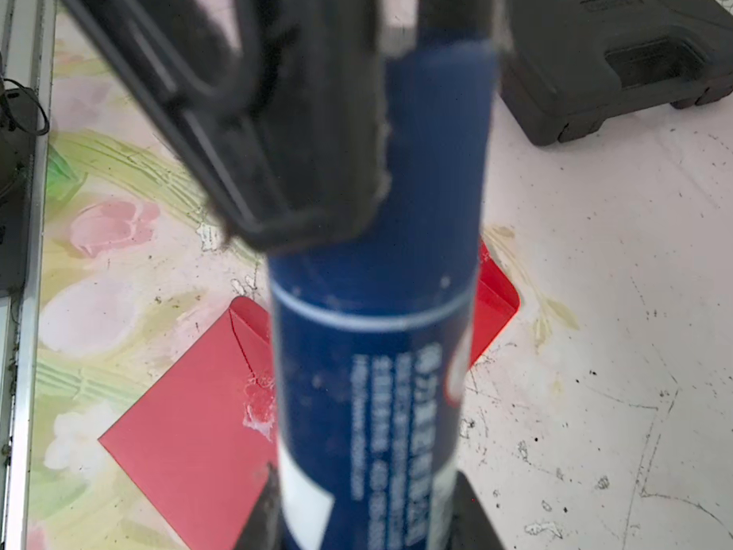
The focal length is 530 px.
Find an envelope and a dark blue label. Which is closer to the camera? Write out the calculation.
Envelope: at (191, 441), depth ≈ 33.6 cm
Dark blue label: at (366, 375), depth ≈ 5.7 cm
Compare the depths: 5.7 < 33.6
Closer to the camera: dark blue label
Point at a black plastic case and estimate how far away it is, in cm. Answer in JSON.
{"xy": [626, 40], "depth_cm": 48.2}
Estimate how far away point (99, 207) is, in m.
0.432
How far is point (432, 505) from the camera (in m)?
0.067
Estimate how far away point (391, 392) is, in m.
0.058
